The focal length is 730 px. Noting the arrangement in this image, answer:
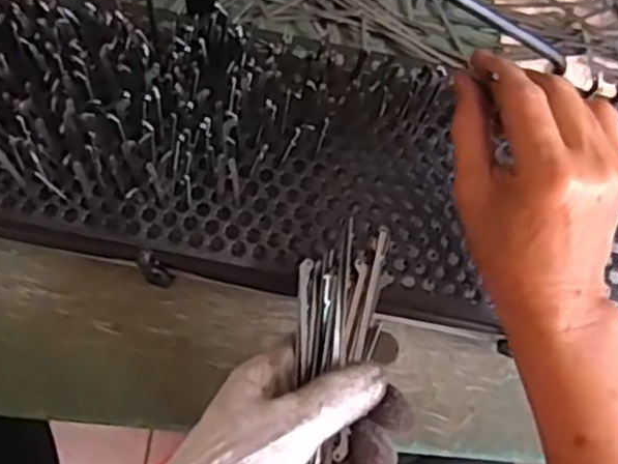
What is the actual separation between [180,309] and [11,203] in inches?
5.05

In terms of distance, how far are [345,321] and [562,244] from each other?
12.0cm

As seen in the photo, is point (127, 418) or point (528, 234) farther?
point (127, 418)

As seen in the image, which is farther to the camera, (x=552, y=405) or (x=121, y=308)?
(x=121, y=308)

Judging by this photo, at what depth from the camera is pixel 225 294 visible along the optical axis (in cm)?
47.1

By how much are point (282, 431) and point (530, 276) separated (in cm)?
13.0

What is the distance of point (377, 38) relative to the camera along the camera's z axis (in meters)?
0.518

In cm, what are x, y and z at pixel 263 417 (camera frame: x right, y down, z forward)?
(-2.1, 8.3, 33.8)

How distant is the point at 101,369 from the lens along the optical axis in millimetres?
463

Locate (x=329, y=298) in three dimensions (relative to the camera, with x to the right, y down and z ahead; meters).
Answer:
(0.010, 0.034, 0.382)

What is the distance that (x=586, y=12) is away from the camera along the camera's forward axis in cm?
54.3

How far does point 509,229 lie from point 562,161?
0.124ft

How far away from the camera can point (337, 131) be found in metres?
0.409

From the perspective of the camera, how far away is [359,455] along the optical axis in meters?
0.360

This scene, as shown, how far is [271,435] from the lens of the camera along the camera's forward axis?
33.2cm

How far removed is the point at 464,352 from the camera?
0.479 meters

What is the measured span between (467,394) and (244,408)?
18.8 cm

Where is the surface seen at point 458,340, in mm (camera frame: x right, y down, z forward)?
(94, 68, 478)

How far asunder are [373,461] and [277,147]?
0.556ft

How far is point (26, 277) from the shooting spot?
1.530 feet
